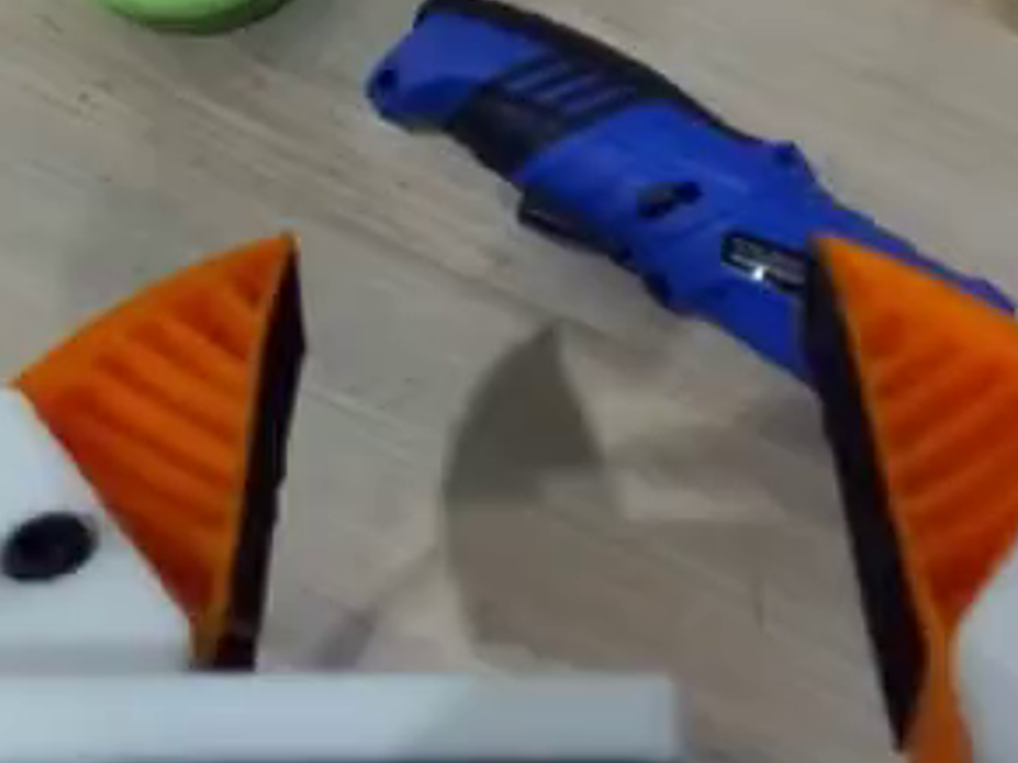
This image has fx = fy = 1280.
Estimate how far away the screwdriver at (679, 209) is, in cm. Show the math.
True size ~ 4.8 cm
Opposite edges: (638, 279), (730, 126)
Size in the image = sqrt((730 - 638)**2 + (279 - 126)**2) = 179 px
Distance = focal length * true size / size in the image = 1280 * 4.8 / 179 = 34.3 cm
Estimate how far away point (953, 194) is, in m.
0.367
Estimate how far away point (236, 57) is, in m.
0.391
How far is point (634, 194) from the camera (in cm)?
33.6
